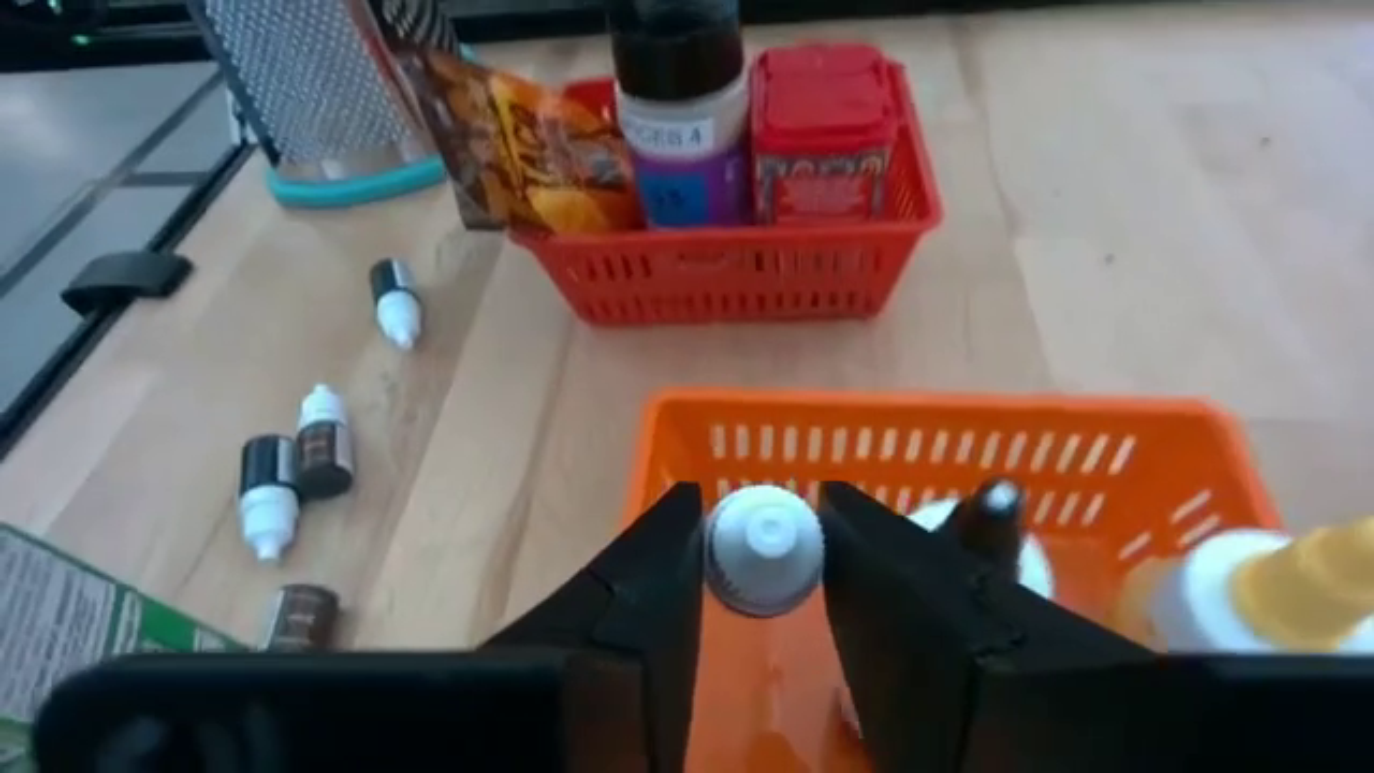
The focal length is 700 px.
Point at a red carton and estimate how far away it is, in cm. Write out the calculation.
Position in the image: (827, 129)
Endpoints: (752, 134), (898, 134)
Span in the image = 898 - 752 = 146 px
Actual span ~ 4.8 cm
Depth = focal length * actual span / span in the image = 700 * 4.8 / 146 = 23.0 cm
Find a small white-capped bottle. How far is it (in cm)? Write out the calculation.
Position in the image: (763, 546)
Endpoints: (764, 486), (764, 617)
Span in the image = 617 - 486 = 131 px
Actual span ~ 1.8 cm
Depth = focal length * actual span / span in the image = 700 * 1.8 / 131 = 9.6 cm
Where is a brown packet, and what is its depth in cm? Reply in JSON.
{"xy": [518, 147], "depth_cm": 25.3}
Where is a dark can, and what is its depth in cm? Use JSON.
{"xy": [677, 89], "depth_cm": 22.7}
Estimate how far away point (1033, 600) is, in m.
0.067
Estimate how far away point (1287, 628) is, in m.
0.103
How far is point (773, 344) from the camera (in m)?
0.282
